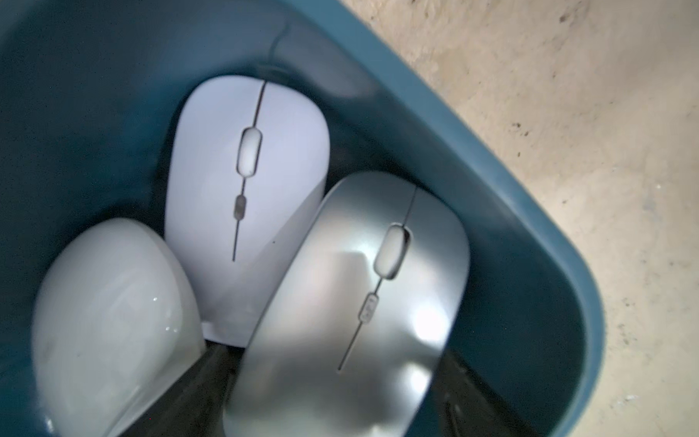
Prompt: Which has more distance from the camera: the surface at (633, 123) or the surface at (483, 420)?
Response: surface at (633, 123)

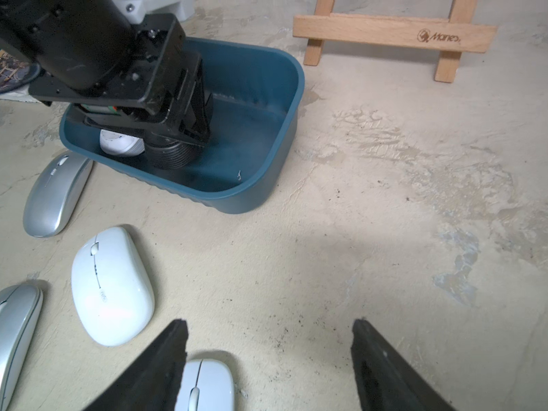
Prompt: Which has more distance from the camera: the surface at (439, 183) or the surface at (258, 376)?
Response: surface at (439, 183)

